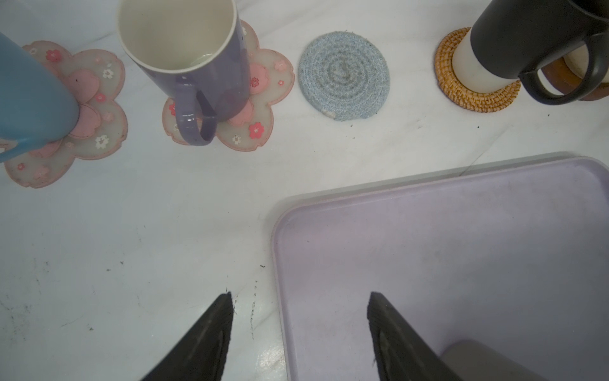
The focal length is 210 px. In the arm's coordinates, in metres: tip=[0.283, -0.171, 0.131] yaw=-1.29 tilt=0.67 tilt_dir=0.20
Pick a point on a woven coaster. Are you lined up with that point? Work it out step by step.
Woven coaster: pixel (343, 70)
Spot straight below the gripper: (294, 265)
Offset right in the picture ≈ 0.057 m
Offset up in the picture ≈ 0.202 m
Picture right, in the arm's axes = (cos(yaw), sin(yaw)) = (cos(-1.29), sin(-1.29)) = (0.277, -0.961)
Picture up, in the arm's axes = (-sin(yaw), cos(yaw)) = (0.961, 0.277)
Move = offset right × picture right + offset up × picture up = 0.057 × (0.277, -0.961) + 0.202 × (0.961, 0.277) = (0.210, 0.001) m
New position = tip + move = (0.283, -0.171) + (0.210, 0.001) = (0.493, -0.170) m
Length of the move = √(0.210² + 0.001²) = 0.210 m
Lined up (within 0.02 m)? 0.210 ≥ 0.02, so no
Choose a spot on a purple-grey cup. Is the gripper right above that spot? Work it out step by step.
Purple-grey cup: pixel (180, 38)
Spot straight below the gripper: (294, 265)
Offset right in the picture ≈ -0.110 m
Offset up in the picture ≈ 0.202 m
Picture right, in the arm's axes = (cos(yaw), sin(yaw)) = (cos(-1.29), sin(-1.29)) = (0.277, -0.961)
Picture up, in the arm's axes = (-sin(yaw), cos(yaw)) = (0.961, 0.277)
Move = offset right × picture right + offset up × picture up = -0.110 × (0.277, -0.961) + 0.202 × (0.961, 0.277) = (0.164, 0.162) m
New position = tip + move = (0.283, -0.171) + (0.164, 0.162) = (0.447, -0.009) m
Length of the move = √(0.164² + 0.162²) = 0.231 m
Lined up (within 0.02 m)? 0.231 ≥ 0.02, so no
